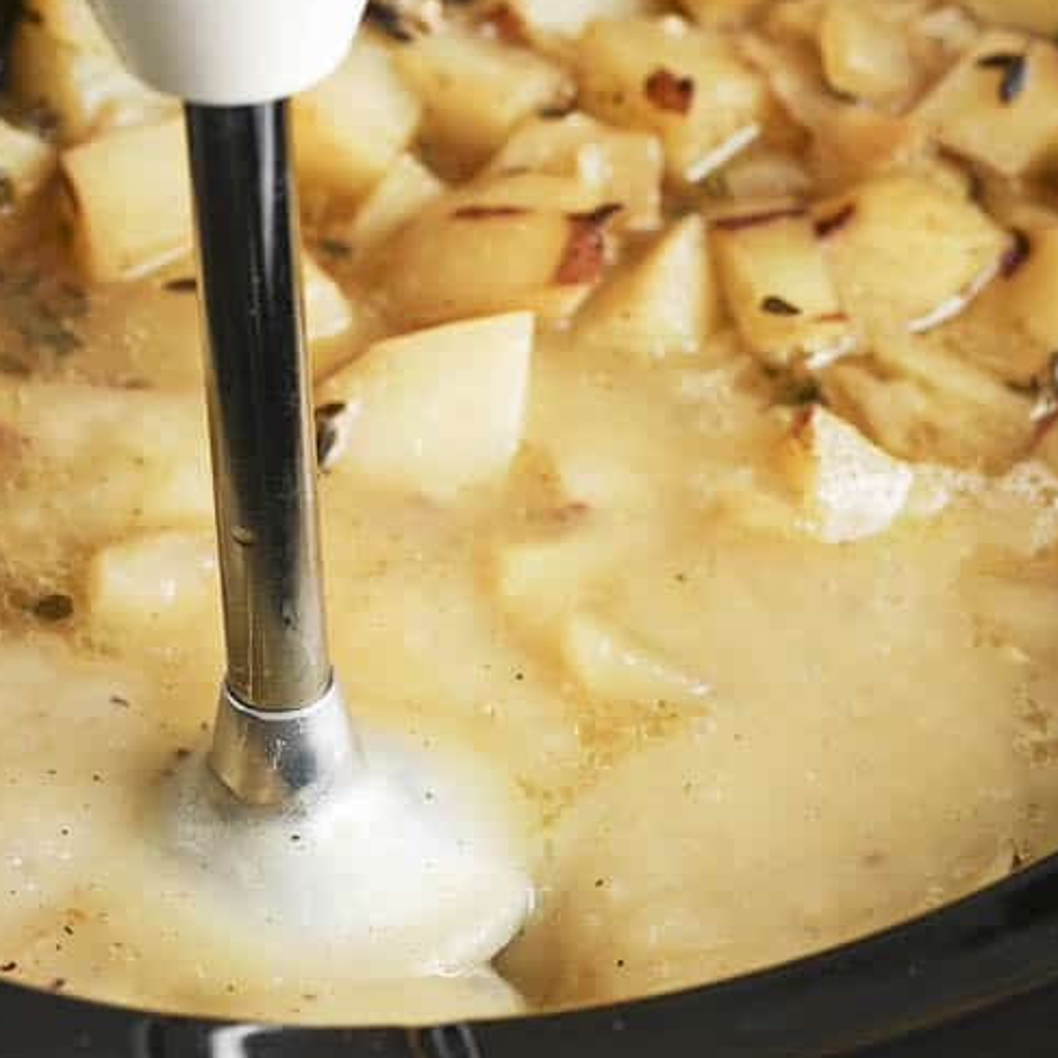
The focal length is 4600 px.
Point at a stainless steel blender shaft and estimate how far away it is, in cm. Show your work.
Pixel: (261, 465)
Opposite edges: (235, 109), (283, 802)
Span in the image = sqrt((283 - 235)**2 + (802 - 109)**2) = 695 px
Real span ~ 13.0 cm
Depth = focal length * real span / span in the image = 4600 * 13.0 / 695 = 86.0 cm
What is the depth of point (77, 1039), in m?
0.851
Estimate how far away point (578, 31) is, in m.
1.266
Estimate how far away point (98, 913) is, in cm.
96.2
